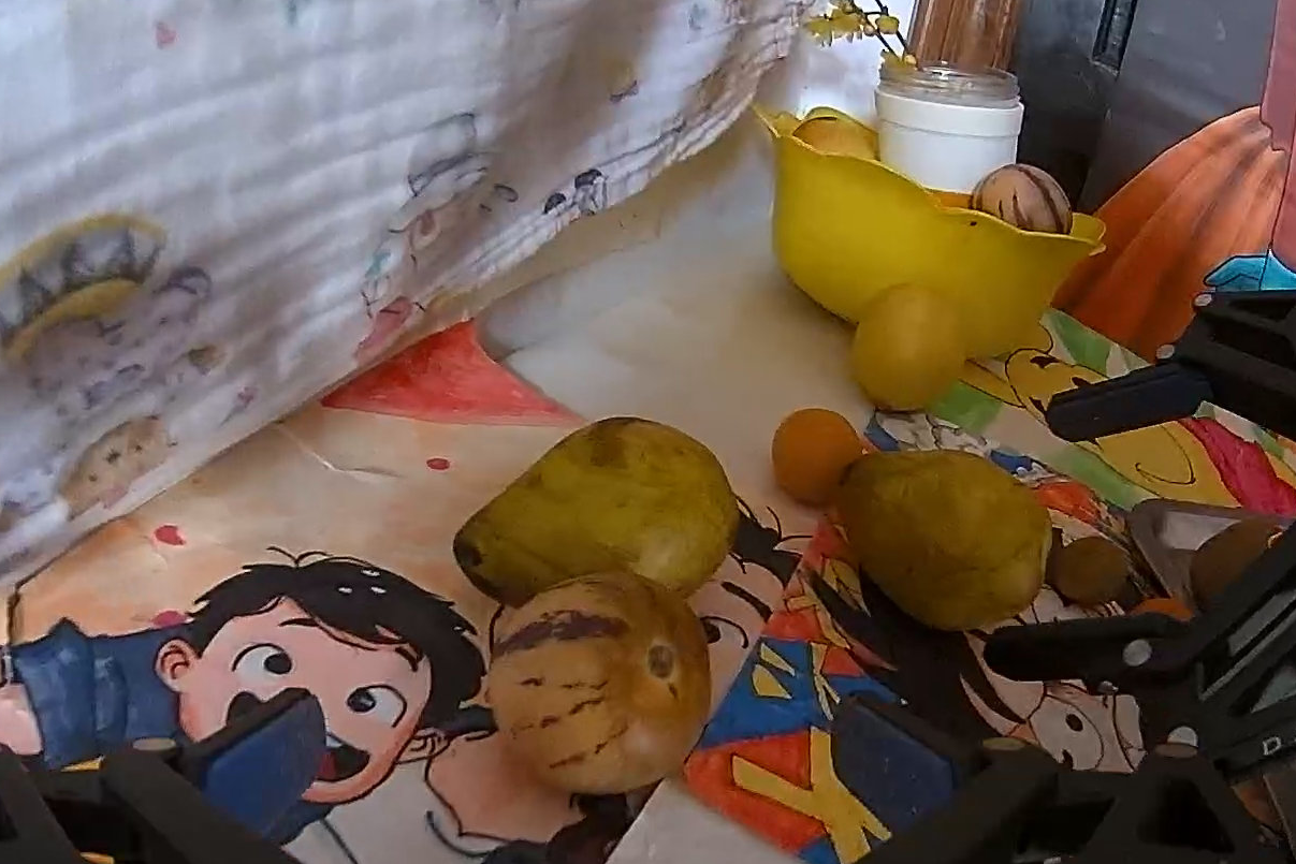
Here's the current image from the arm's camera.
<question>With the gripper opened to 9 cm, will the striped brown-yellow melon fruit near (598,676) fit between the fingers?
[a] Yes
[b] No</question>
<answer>[a] Yes</answer>
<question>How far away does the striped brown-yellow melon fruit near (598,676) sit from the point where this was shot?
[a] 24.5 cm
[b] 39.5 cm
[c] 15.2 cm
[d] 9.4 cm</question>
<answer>[c] 15.2 cm</answer>
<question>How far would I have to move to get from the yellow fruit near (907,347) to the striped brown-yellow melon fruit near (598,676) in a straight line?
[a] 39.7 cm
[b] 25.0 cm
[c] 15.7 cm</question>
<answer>[b] 25.0 cm</answer>
